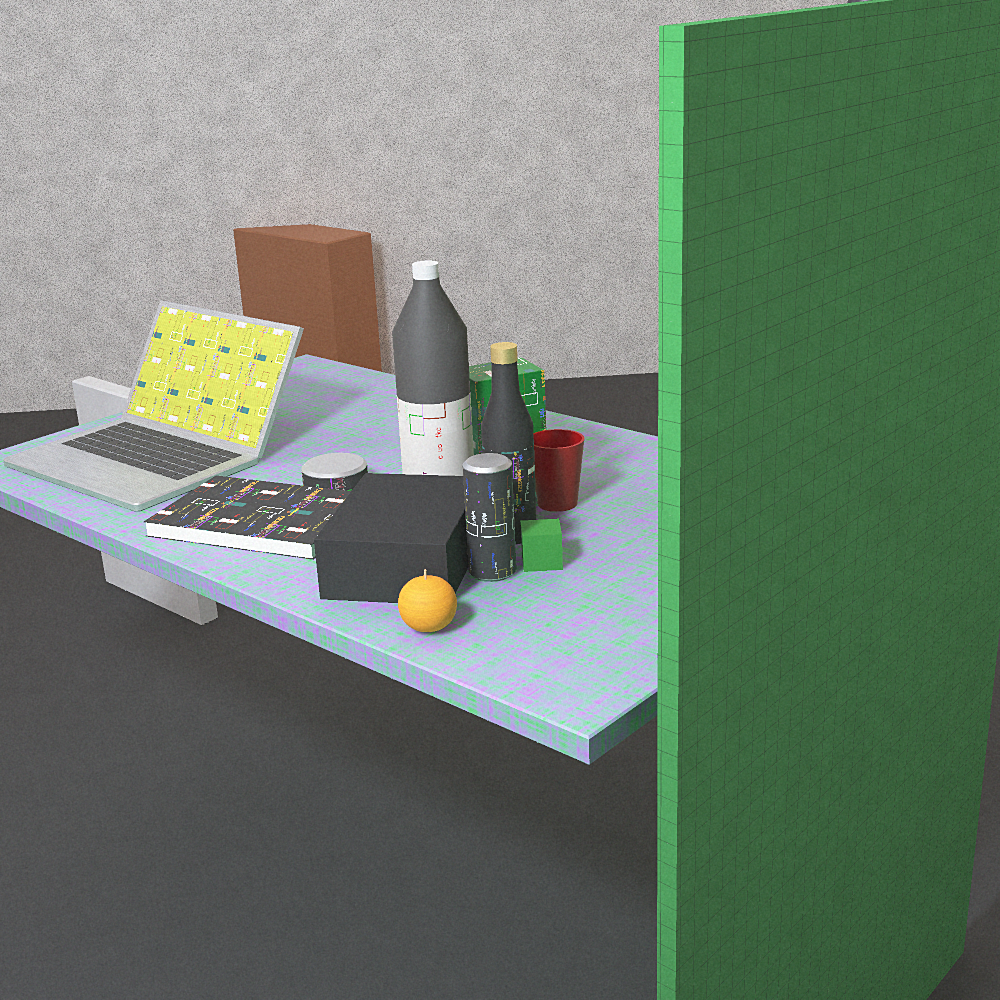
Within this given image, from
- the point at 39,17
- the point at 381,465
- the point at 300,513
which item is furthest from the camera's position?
the point at 39,17

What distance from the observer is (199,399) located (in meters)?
1.928

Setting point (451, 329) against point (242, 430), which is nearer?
point (451, 329)

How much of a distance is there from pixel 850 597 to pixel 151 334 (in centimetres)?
119.1

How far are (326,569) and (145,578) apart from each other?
158.9 cm

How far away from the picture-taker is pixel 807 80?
39.69 inches

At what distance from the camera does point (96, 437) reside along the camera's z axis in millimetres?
1937

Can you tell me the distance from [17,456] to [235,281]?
2332 millimetres

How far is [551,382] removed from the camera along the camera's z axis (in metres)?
4.278

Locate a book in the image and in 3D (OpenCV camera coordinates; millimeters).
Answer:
(249,516), at (-303, 20, 1618)

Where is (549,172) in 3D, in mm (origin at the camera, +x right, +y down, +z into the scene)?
(151, -996, 4064)

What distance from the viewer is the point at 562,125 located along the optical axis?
401.4 cm

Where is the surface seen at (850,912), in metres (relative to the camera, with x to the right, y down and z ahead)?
(0.384, 0.452, 1.464)

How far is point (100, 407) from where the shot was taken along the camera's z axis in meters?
2.802

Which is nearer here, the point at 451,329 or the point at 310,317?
the point at 451,329

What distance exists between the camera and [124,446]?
6.217 ft

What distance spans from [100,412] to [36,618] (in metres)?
0.472

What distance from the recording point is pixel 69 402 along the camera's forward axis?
4233 millimetres

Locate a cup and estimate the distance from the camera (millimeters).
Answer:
(558,468), 1612 millimeters
